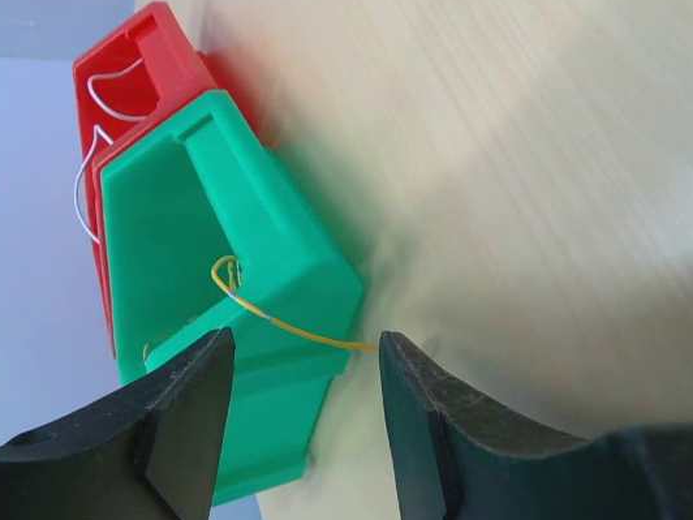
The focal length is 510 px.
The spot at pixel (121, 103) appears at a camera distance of 0.309 meters.
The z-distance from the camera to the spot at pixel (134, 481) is 0.071 meters.
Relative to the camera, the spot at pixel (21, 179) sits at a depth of 0.466 meters.
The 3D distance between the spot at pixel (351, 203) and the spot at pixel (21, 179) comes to 0.415 meters.
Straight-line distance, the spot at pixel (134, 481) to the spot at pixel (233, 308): 0.090 meters.
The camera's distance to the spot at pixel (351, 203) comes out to 0.191 meters.
